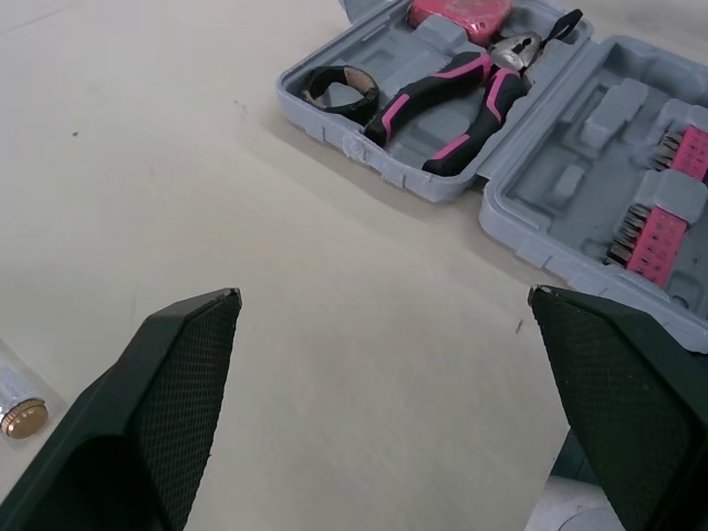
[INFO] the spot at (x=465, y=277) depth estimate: 20.2 centimetres
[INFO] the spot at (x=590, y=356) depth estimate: 7.8 centimetres
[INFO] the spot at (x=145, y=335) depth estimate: 7.2 centimetres
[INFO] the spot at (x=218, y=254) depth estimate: 20.7 centimetres
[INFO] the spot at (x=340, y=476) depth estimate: 15.6 centimetres
